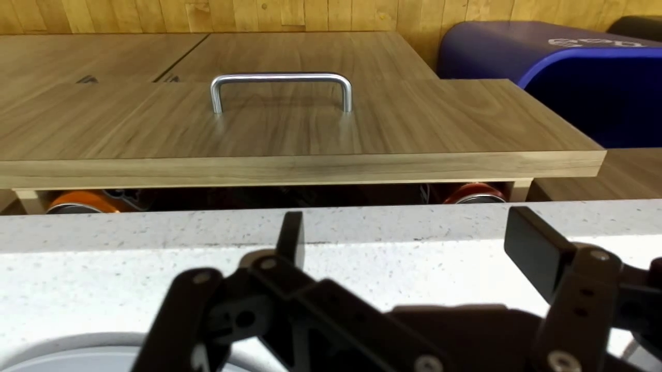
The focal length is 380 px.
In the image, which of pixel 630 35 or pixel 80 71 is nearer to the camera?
pixel 80 71

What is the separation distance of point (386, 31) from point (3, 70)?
2.449ft

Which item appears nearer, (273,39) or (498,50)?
(498,50)

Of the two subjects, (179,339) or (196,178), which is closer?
(179,339)

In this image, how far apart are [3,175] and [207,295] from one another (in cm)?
22.4

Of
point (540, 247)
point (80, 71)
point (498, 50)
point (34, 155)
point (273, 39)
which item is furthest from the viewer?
point (273, 39)

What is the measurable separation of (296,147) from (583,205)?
19.4 cm

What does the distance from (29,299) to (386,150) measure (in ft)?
0.779

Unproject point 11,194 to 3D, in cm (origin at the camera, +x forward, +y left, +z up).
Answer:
(30.7, 26.3, -1.1)

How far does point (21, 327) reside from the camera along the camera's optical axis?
0.242 meters

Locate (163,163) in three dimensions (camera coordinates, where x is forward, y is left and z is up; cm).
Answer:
(23.6, 10.7, 1.1)

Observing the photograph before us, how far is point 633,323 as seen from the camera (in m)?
0.108

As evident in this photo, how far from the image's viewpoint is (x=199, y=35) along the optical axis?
2.835ft

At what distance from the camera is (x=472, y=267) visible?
0.231 metres

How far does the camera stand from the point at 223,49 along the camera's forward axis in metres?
0.748

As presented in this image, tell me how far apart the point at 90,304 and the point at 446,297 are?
0.733 ft

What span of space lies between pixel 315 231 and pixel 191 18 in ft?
2.908

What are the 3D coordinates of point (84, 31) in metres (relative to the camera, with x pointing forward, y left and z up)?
(0.938, 0.622, 0.373)

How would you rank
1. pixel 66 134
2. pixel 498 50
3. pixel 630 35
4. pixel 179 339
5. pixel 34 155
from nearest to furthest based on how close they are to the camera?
pixel 179 339
pixel 34 155
pixel 66 134
pixel 498 50
pixel 630 35

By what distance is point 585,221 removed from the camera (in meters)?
0.235

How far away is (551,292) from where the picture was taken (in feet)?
0.412

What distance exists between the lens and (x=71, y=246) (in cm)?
21.5

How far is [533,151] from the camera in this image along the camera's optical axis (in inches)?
9.71
